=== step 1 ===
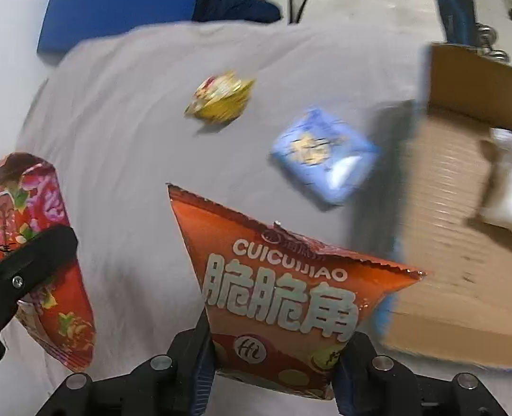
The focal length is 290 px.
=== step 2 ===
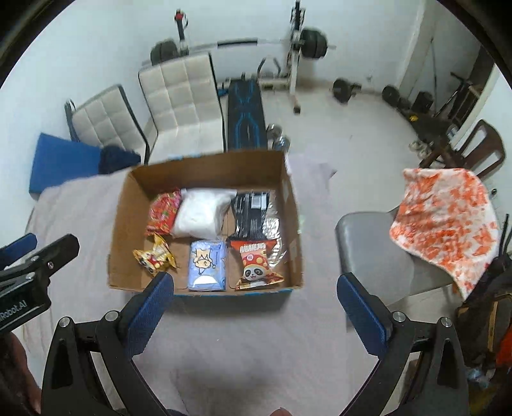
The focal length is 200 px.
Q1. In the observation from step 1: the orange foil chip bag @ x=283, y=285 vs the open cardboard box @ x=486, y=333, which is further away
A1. open cardboard box

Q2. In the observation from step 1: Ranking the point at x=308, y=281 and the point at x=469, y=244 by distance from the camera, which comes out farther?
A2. point at x=469, y=244

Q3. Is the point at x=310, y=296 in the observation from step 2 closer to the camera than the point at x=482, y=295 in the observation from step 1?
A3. no

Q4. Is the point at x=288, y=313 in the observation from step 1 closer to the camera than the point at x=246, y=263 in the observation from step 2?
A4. yes

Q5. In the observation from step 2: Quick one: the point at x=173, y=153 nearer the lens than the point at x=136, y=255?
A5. no

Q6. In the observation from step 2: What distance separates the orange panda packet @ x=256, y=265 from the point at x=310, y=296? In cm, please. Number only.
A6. 12.5

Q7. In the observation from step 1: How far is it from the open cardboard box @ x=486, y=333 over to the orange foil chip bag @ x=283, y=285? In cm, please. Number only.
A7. 28.8

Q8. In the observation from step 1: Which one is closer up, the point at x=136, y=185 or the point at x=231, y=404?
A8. point at x=231, y=404

